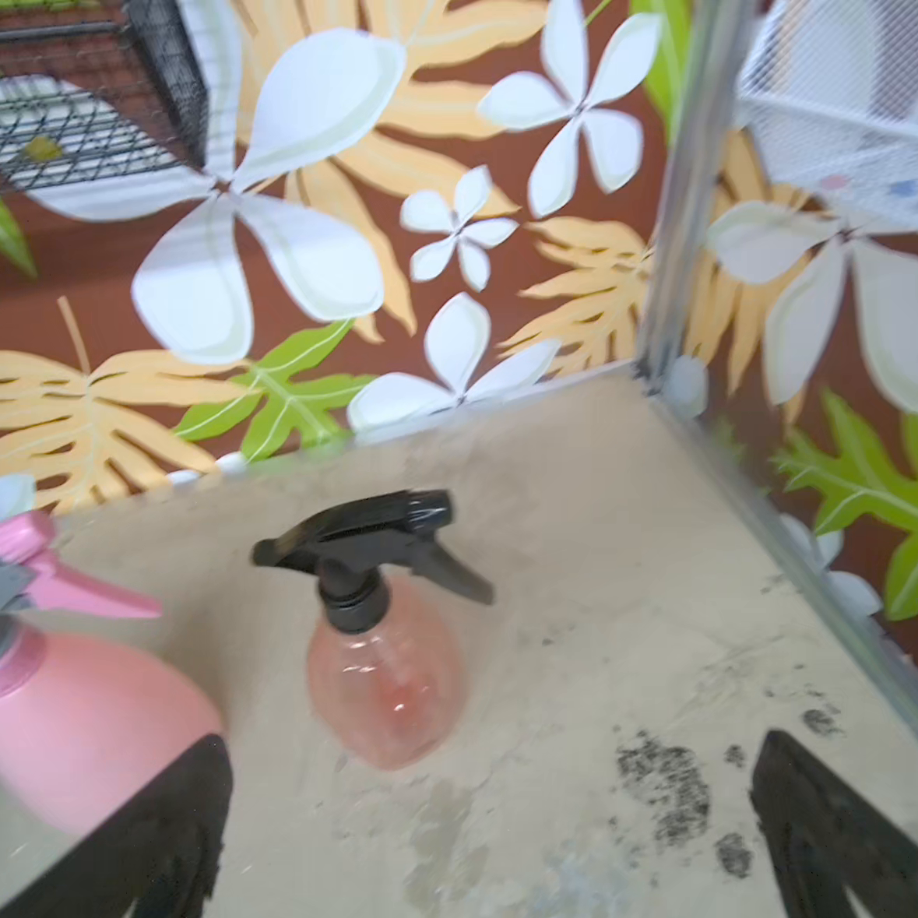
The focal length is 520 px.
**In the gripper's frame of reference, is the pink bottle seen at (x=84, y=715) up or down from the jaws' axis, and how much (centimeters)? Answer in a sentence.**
In gripper coordinates, the vertical correction needed to align with the pink bottle seen at (x=84, y=715) is 11.5 centimetres down.

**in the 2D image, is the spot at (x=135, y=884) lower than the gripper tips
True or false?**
True.

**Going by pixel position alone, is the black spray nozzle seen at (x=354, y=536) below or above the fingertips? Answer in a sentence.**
The black spray nozzle seen at (x=354, y=536) appears above the fingertips in the 2D image.

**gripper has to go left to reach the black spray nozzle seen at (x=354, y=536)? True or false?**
true

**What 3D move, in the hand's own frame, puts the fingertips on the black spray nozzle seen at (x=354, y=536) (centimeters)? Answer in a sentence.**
Using the gripper's own axes, the move from the fingertips to the black spray nozzle seen at (x=354, y=536) is 5.5 centimetres to the left, 2.8 centimetres down and 11.1 centimetres forward.

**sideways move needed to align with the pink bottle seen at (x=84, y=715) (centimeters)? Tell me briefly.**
Something like 18.8 centimetres to the left.

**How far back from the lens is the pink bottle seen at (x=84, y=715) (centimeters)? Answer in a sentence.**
The camera is 24.1 centimetres from the pink bottle seen at (x=84, y=715).

